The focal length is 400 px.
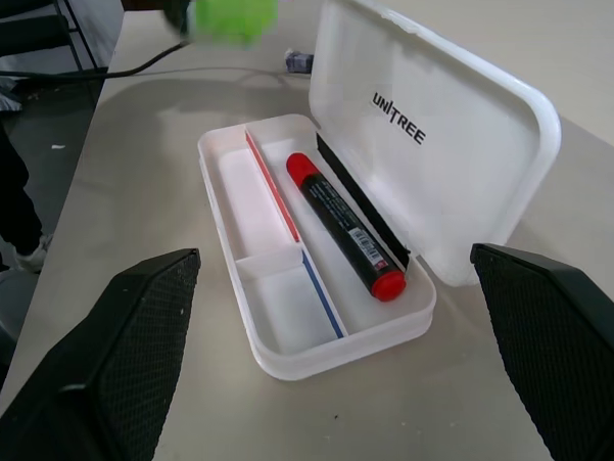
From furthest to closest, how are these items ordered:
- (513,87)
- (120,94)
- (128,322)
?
(120,94) → (513,87) → (128,322)

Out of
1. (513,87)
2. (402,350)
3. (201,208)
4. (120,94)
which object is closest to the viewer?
(513,87)

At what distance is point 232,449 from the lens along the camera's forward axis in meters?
0.137

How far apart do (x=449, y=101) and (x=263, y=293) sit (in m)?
0.112

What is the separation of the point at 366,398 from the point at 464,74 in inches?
4.89

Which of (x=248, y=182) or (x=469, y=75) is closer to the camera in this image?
(x=469, y=75)

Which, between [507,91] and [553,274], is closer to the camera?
[553,274]

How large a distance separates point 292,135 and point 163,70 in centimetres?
18.8

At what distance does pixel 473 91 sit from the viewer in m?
0.141

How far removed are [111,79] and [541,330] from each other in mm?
400

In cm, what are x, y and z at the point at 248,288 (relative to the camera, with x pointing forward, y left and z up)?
(18.6, 2.7, -2.7)

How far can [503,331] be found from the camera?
0.283 ft

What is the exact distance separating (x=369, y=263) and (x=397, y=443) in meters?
0.071

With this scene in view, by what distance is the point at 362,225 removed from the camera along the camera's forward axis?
0.194 metres

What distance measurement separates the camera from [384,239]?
0.200 meters

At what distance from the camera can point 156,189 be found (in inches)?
9.66

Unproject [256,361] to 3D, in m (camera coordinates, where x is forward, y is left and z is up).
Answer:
(0.163, 0.020, -0.053)

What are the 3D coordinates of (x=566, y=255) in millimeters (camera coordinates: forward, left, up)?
(200, -130, -12)

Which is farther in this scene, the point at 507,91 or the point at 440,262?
the point at 440,262

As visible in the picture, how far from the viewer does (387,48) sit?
185 mm

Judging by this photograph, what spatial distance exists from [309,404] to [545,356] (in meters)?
0.098

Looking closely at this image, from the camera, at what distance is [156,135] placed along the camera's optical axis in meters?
0.292

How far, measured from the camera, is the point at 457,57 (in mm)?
139
